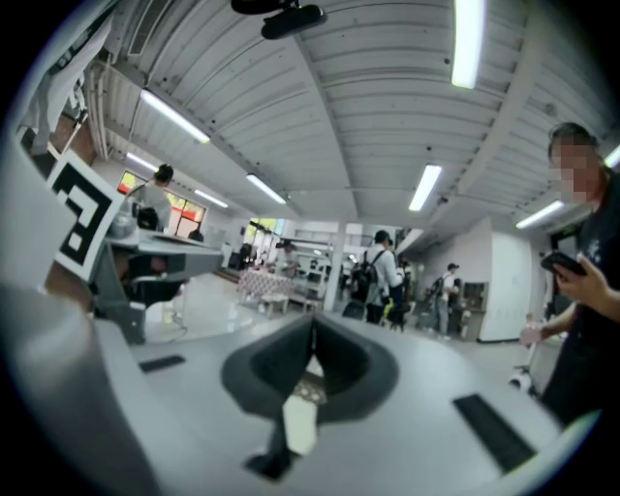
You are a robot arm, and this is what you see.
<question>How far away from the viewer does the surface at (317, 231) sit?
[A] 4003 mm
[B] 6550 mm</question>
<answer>B</answer>
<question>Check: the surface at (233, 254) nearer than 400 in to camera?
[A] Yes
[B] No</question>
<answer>A</answer>
